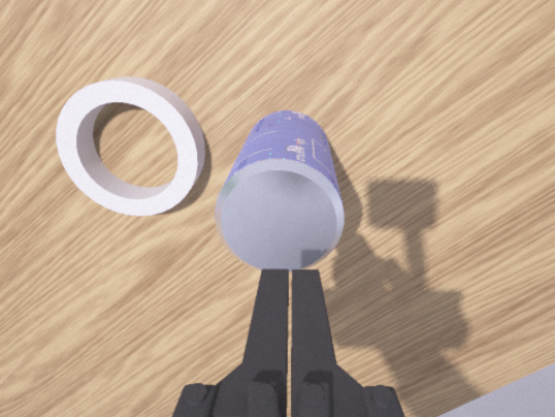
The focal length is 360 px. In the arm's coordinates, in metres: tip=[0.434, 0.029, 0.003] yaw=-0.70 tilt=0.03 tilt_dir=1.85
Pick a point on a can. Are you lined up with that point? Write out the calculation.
Can: at (282, 196)
Where the gripper would land: (293, 215)
Error right in the image ~ -0.006 m
Error up in the image ~ 0.010 m
Image right, in the arm's axes = (cos(yaw), sin(yaw)) = (cos(-0.70), sin(-0.70)) = (0.765, -0.644)
Image up, in the arm's axes = (-sin(yaw), cos(yaw)) = (0.644, 0.765)
Move = error right * image right + error up * image up = -0.006 * (0.765, -0.644) + 0.010 * (0.644, 0.765) = (0.002, 0.012) m
Target = tip + move = (0.434, 0.029) + (0.002, 0.012) = (0.436, 0.041) m
Distance to move = sqrt(0.002**2 + 0.012**2) = 0.012 m
Lined up (within 0.02 m)? 0.012 < 0.02, so yes
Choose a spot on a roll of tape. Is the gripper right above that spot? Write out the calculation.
Roll of tape: at (94, 168)
Where the gripper would land: (293, 215)
Error right in the image ~ -0.160 m
Error up in the image ~ -0.020 m (as if seen from straight overhead; perspective puts the point's pixel above the landing spot)
Image right, in the arm's axes = (cos(yaw), sin(yaw)) = (cos(-0.70), sin(-0.70)) = (0.765, -0.644)
Image up, in the arm's axes = (-sin(yaw), cos(yaw)) = (0.644, 0.765)
Move = error right * image right + error up * image up = -0.160 * (0.765, -0.644) + (-0.020) * (0.644, 0.765) = (-0.135, 0.088) m
Target = tip + move = (0.434, 0.029) + (-0.135, 0.088) = (0.299, 0.117) m
Distance to move = sqrt((-0.135)**2 + 0.088**2) = 0.161 m
Lined up (within 0.02 m)? 0.161 >= 0.02, so no
